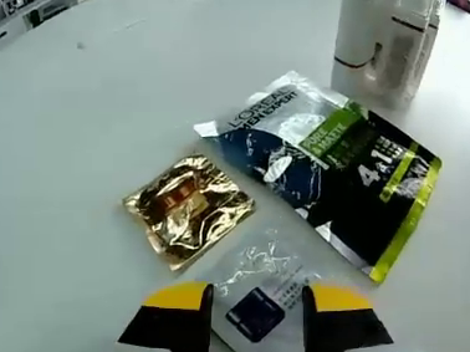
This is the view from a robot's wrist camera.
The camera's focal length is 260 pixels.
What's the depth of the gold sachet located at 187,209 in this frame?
6.1 in
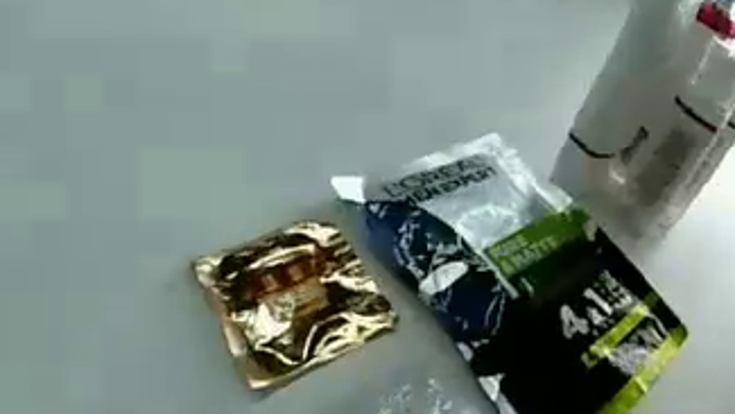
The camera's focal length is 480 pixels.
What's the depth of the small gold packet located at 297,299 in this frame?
7.2 in
